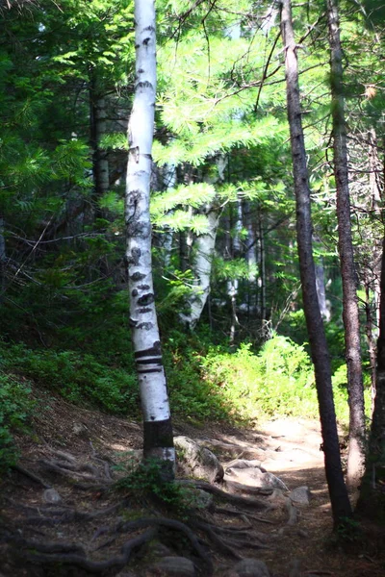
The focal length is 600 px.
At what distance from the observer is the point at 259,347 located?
17969 mm

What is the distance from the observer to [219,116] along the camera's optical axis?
1312cm

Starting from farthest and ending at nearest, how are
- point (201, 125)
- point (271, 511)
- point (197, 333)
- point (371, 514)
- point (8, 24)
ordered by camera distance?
point (197, 333) → point (201, 125) → point (8, 24) → point (271, 511) → point (371, 514)

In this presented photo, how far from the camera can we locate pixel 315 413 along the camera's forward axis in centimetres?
1519

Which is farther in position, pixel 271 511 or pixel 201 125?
pixel 201 125

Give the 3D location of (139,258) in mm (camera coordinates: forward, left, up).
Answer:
(6562, 586, 333)

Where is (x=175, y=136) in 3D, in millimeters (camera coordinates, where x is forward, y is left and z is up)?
(14234, 401, 3632)

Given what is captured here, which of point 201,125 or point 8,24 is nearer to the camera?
point 8,24

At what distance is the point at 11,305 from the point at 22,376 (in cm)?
174

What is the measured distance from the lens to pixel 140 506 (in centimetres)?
608

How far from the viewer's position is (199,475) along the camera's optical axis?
8570mm

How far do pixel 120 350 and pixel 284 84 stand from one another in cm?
707

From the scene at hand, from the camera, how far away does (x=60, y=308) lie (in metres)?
11.8

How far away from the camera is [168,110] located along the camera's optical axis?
1076cm

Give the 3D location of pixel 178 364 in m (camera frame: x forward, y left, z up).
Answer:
(14.93, 0.35, -1.91)

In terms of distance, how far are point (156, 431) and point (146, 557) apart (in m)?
1.32

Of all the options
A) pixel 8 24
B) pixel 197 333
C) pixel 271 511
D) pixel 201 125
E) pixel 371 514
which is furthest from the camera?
pixel 197 333

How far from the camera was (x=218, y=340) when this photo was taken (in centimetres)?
1794

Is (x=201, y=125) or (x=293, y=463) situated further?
(x=201, y=125)

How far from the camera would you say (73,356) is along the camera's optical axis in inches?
470

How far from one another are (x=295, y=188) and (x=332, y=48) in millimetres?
3041

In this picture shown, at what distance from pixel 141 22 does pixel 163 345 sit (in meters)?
9.59

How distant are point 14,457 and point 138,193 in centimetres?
312
